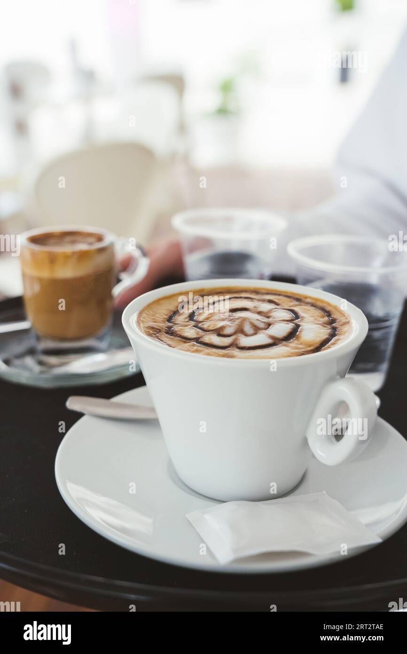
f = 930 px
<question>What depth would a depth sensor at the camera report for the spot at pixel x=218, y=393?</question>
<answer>about 0.361 m</answer>
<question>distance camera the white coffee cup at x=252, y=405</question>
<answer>about 0.362 m</answer>
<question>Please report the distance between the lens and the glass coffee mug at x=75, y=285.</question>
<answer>about 0.521 m</answer>
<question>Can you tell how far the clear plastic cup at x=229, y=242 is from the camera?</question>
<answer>about 0.541 m</answer>
